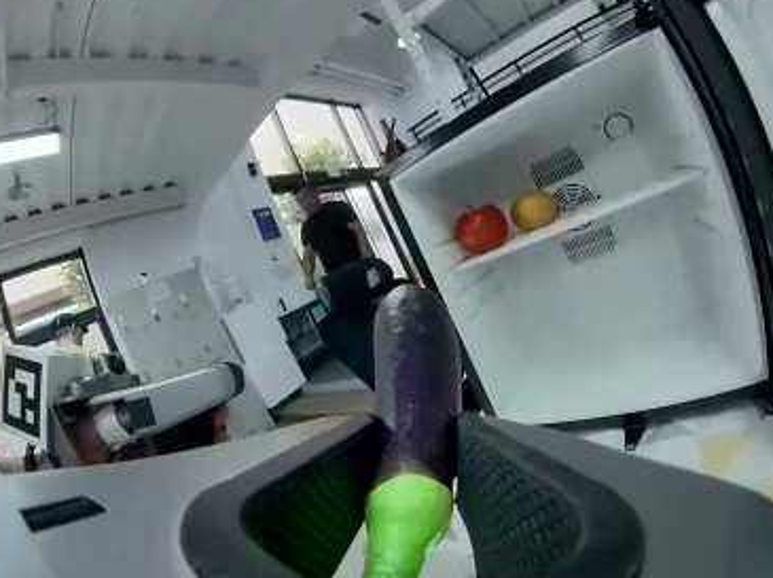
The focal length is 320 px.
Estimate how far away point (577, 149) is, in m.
0.486
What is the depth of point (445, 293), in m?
0.450
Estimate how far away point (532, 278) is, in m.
0.591
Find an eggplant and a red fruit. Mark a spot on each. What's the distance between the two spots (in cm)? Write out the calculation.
Eggplant: pixel (418, 358), depth ~ 11.6 cm
Red fruit: pixel (483, 227), depth ~ 46.0 cm
Offset across the image ~ 12.6 cm
Depth offset = 46.0 - 11.6 = 34.4 cm
Straight-line distance = sqrt(offset across the image**2 + depth offset**2) = sqrt(12.6**2 + 34.4**2) = 36.6 cm
